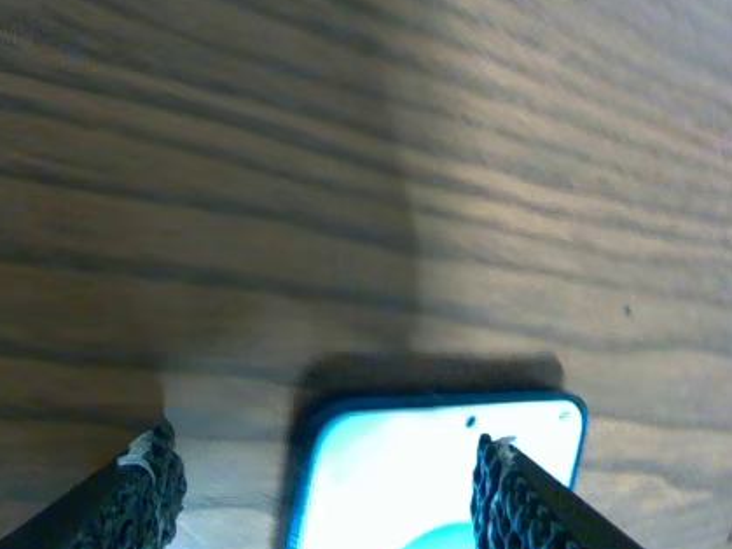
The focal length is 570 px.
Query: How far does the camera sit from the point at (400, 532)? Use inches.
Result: around 4.6 inches
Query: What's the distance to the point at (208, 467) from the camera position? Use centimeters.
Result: around 9.9 centimeters
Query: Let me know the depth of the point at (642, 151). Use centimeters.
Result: around 14.8 centimeters
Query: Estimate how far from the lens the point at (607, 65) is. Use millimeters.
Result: around 136 millimeters
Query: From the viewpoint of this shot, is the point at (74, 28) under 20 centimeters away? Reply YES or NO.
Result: YES
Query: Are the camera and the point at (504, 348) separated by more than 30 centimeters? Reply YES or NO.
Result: NO
